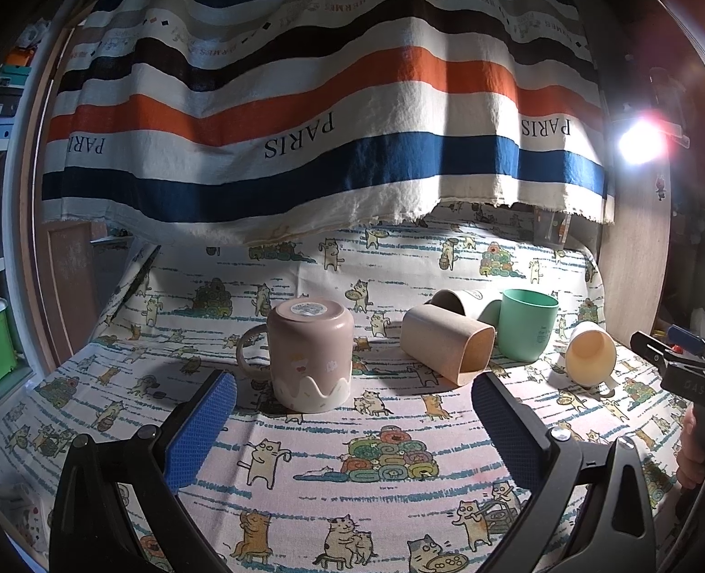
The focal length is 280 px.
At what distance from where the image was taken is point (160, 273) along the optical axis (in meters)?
0.393

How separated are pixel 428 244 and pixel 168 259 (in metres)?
0.439

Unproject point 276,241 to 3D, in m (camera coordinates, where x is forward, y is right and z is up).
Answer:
(0.357, -0.100, 0.060)

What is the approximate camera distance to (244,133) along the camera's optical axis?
36.7 cm

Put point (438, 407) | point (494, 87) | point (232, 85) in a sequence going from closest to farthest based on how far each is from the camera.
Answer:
point (438, 407), point (494, 87), point (232, 85)

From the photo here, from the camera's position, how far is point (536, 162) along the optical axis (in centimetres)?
42.2

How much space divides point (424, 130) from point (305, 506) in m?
0.409

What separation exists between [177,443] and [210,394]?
0.087 feet

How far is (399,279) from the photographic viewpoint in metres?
0.453

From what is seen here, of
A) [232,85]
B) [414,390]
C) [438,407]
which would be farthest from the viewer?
[232,85]

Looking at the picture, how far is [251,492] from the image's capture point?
149 mm

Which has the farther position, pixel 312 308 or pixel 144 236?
pixel 144 236

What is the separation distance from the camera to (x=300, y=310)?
9.91 inches

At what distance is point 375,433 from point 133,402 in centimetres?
25.2

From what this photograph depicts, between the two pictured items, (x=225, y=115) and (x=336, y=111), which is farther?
(x=225, y=115)

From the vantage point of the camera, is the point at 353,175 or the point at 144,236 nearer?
the point at 353,175

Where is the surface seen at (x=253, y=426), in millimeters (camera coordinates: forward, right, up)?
(216, -88, -125)

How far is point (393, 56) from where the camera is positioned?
0.283 metres

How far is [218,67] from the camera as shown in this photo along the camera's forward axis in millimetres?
353

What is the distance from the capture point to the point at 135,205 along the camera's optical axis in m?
0.332

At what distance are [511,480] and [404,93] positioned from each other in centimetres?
42.8

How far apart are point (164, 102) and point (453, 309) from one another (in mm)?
559

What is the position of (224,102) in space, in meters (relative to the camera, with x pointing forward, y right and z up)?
(0.351, -0.210, 0.304)
